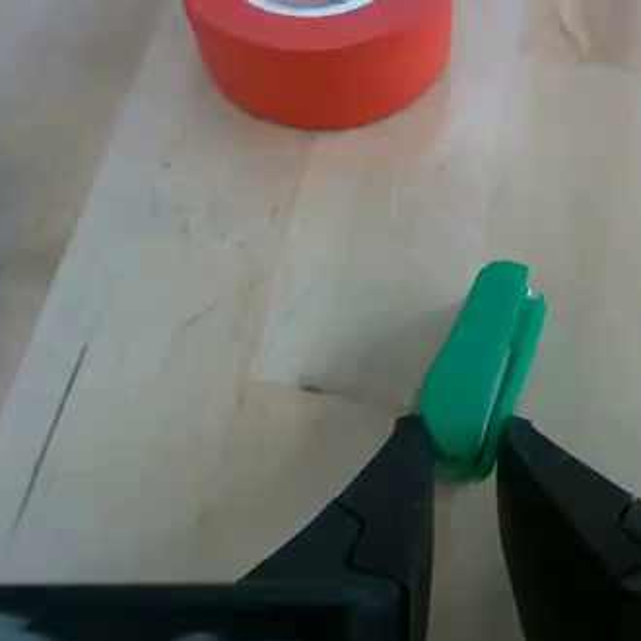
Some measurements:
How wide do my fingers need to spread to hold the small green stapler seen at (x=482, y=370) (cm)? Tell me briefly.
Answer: 1.5 centimetres or so.
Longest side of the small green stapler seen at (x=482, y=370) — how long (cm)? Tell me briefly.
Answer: Approximately 4.0 centimetres.
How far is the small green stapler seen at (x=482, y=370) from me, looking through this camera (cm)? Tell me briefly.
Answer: 10.7 centimetres or so.
